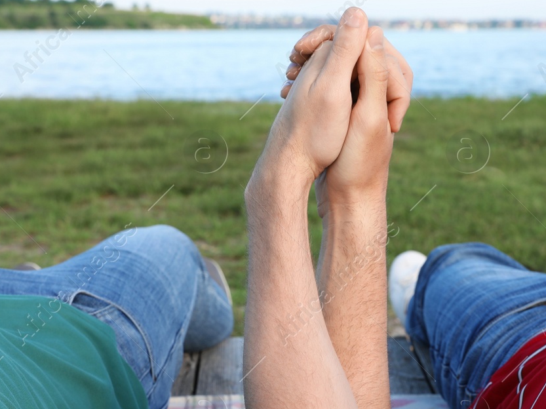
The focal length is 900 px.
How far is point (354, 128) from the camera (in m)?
1.100
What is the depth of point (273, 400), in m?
0.997
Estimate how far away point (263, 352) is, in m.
1.012
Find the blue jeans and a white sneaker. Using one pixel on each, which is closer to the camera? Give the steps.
Blue jeans: pixel (532, 302), depth: about 139.3 cm
White sneaker: pixel (404, 281), depth: about 199.6 cm
Depths: 139.3 < 199.6
Closer: blue jeans
